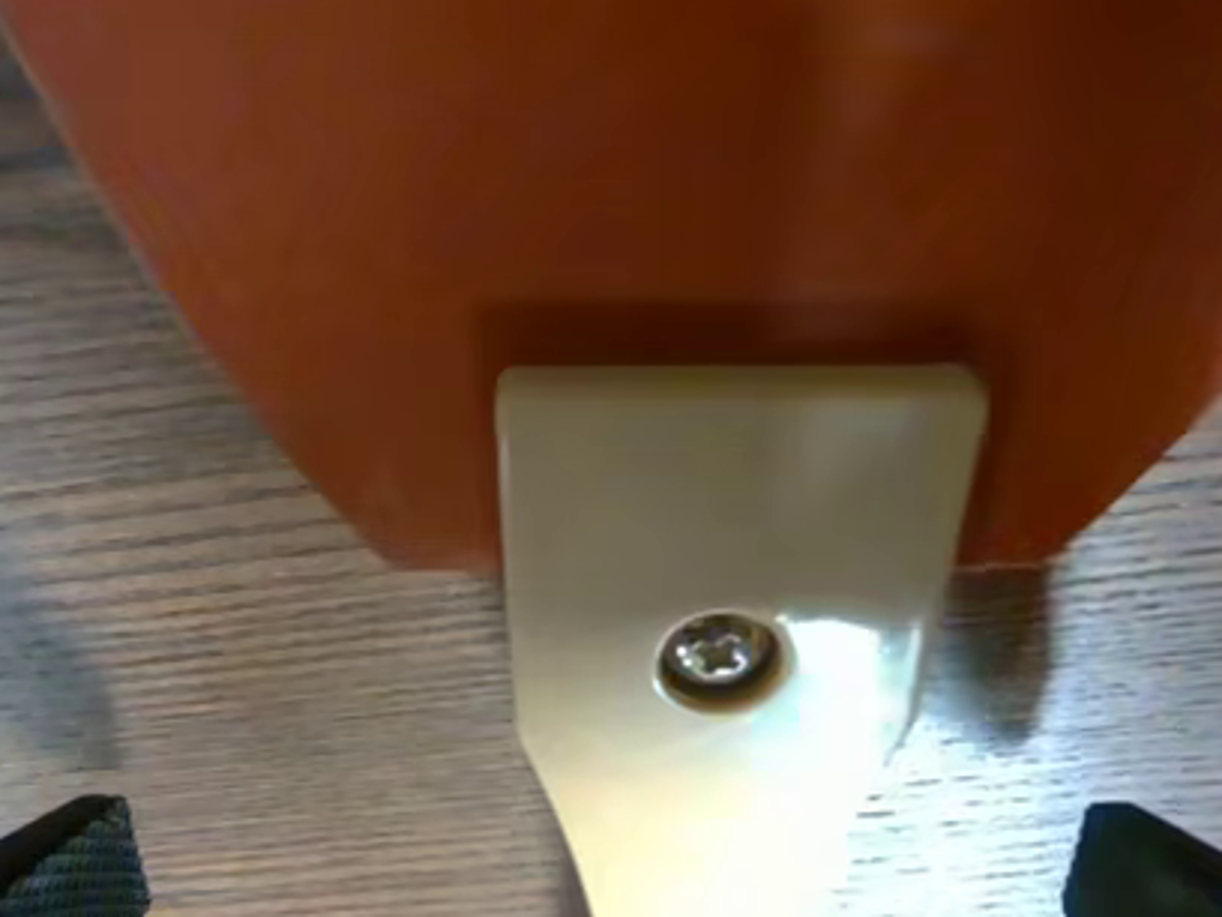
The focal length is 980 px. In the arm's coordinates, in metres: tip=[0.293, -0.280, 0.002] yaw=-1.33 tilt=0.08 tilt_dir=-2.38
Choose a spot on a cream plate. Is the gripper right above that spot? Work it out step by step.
Cream plate: pixel (738, 765)
Going straight down, the gripper lands at: (591, 848)
Error right in the image ≈ 0.013 m
Error up in the image ≈ 0.014 m
Image right, in the arm's axes = (cos(yaw), sin(yaw)) = (cos(-1.33), sin(-1.33)) = (0.238, -0.971)
Image up, in the arm's axes = (-sin(yaw), cos(yaw)) = (0.971, 0.238)
Move = error right × image right + error up × image up = 0.013 × (0.238, -0.971) + 0.014 × (0.971, 0.238) = (0.017, -0.009) m
New position = tip + move = (0.293, -0.280) + (0.017, -0.009) = (0.310, -0.289) m
Distance to move = √(0.017² + (-0.009)²) = 0.019 m
Lined up (within 0.02 m)? 0.019 < 0.02, so yes
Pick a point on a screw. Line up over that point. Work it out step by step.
Screw: pixel (720, 654)
Going straight down, the gripper lands at: (591, 848)
Error right in the image ≈ 0.011 m
Error up in the image ≈ 0.026 m
Image right, in the arm's axes = (cos(yaw), sin(yaw)) = (cos(-1.33), sin(-1.33)) = (0.238, -0.971)
Image up, in the arm's axes = (-sin(yaw), cos(yaw)) = (0.971, 0.238)
Move = error right × image right + error up × image up = 0.011 × (0.238, -0.971) + 0.026 × (0.971, 0.238) = (0.028, -0.004) m
New position = tip + move = (0.293, -0.280) + (0.028, -0.004) = (0.321, -0.284) m
Distance to move = √(0.028² + (-0.004)²) = 0.028 m
Already lined up (within 0.02 m)? 0.028 ≥ 0.02, so no
